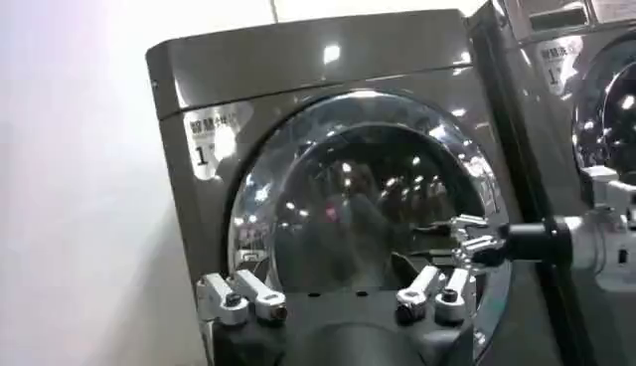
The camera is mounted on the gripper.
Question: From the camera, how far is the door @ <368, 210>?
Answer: 0.622 metres

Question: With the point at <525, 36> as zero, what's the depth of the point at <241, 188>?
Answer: -0.158 metres

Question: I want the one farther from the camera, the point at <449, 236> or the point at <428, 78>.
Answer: the point at <428, 78>

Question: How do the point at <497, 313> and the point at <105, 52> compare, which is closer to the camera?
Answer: the point at <497, 313>

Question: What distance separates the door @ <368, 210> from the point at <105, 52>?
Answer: 1.304 metres

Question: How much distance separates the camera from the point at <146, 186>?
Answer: 1.268 metres

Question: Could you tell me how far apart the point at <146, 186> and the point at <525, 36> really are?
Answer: 1.292 metres

